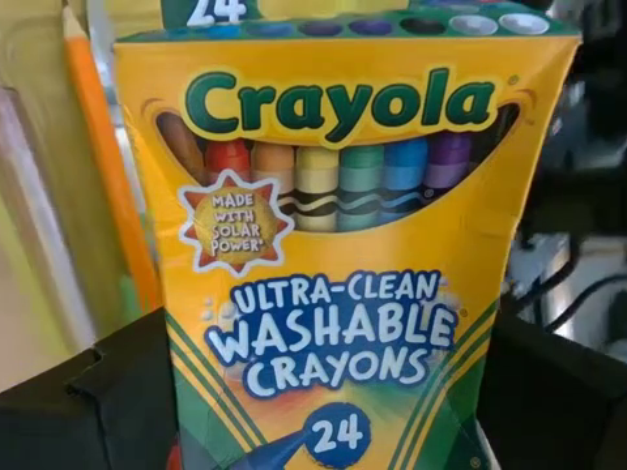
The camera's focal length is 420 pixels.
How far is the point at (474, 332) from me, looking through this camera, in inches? The point at (474, 332) sits about 3.1 in away.
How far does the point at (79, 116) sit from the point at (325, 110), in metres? Straight line: 0.101 m.
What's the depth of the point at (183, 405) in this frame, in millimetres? The depth is 76 mm.
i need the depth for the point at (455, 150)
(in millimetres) The camera is 69 mm from the point at (455, 150).
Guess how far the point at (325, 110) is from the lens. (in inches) Somewhere near 2.6 in.
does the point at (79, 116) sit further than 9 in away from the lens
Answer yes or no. No.
